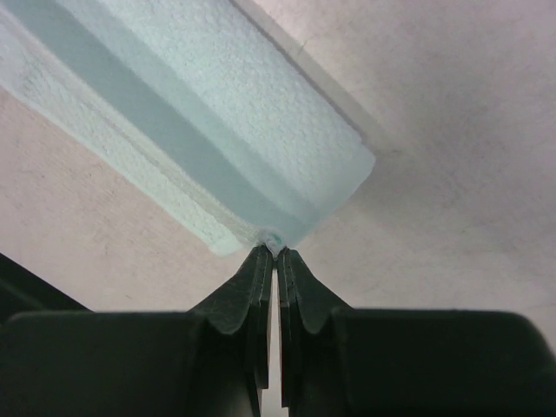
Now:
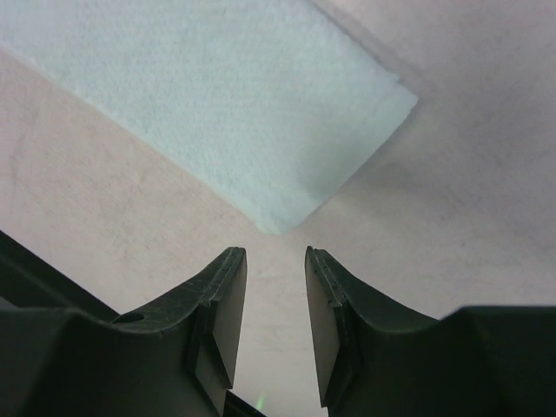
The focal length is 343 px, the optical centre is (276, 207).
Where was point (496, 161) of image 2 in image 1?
[501, 147]
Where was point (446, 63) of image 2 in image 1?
[459, 47]
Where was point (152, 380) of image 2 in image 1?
on the gripper
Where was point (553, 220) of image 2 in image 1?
[551, 206]
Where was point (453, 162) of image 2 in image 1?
[458, 149]
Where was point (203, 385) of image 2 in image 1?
on the gripper
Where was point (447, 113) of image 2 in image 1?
[457, 98]
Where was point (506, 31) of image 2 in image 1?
[520, 15]
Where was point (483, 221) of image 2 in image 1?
[484, 208]
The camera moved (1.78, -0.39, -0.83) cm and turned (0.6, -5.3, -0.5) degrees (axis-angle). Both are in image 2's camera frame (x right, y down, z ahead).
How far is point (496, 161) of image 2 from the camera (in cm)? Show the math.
In image 1: (501, 147)
Lens distortion: small
Corrected for the turn = (501, 147) rotated by (-0.6, 5.3, 0.5) degrees = (550, 149)
Parallax in x = 550 - 496 = 54 px
Pixels from centre = 550 - 276 = 274 px
Depth = (focal length × move right - pixels from centre × move ahead) / parallax = (343 × 1.78 - 274 × (-0.83)) / 54 = (610.54 - (-227.42)) / 54 = 837.96 / 54 = 15.5 cm
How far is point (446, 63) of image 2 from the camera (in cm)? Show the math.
In image 1: (459, 47)
Lens distortion: small
Corrected for the turn = (459, 47) rotated by (-0.6, 5.3, 0.5) degrees = (502, 44)
Parallax in x = 502 - 446 = 56 px
Pixels from centre = 502 - 276 = 226 px
Depth = (focal length × move right - pixels from centre × move ahead) / parallax = (343 × 1.78 - 226 × (-0.83)) / 56 = (610.54 - (-187.58)) / 56 = 798.12 / 56 = 14.3 cm
